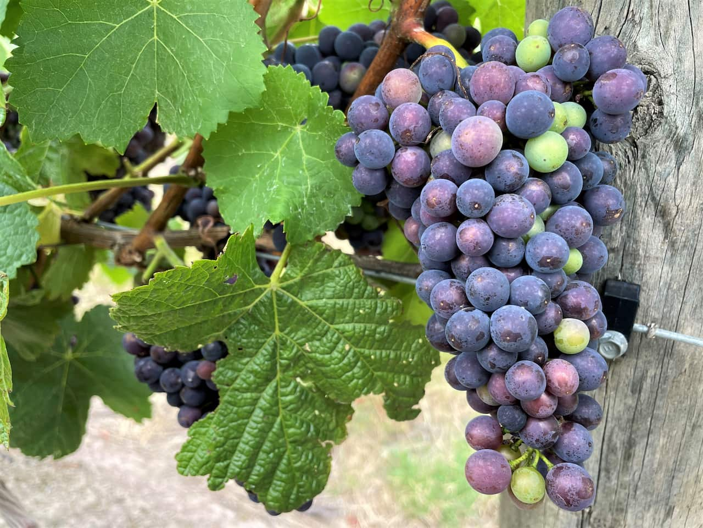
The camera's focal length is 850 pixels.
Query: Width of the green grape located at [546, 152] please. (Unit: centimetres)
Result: 1.3 cm
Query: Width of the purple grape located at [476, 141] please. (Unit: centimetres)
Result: 1.6 cm
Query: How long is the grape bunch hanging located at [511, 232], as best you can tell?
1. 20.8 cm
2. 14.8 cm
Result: 2
